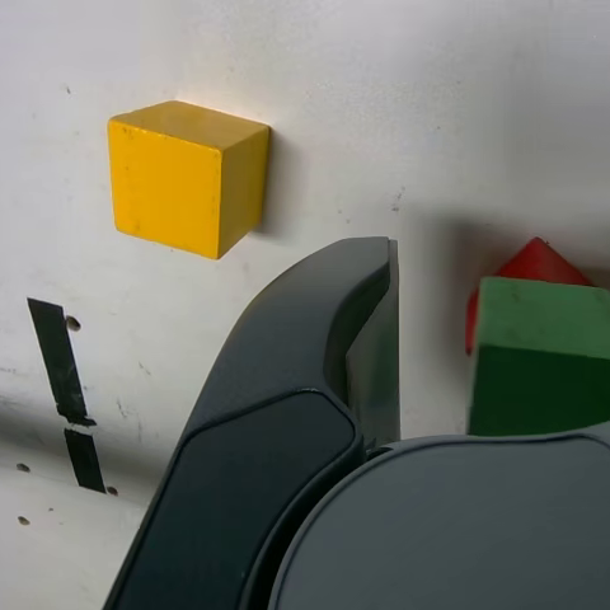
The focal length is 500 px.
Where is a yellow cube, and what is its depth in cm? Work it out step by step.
Pixel: (187, 164)
Opposite edges: (111, 157), (262, 197)
Size in the image = sqrt((262 - 111)^2 + (197 - 157)^2) = 156 px
Physical size ≈ 5.4 cm
Depth = focal length * physical size / size in the image = 500 * 5.4 / 156 = 17.3 cm
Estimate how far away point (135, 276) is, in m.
0.234
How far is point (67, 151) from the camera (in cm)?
20.7
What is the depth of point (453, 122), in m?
0.173
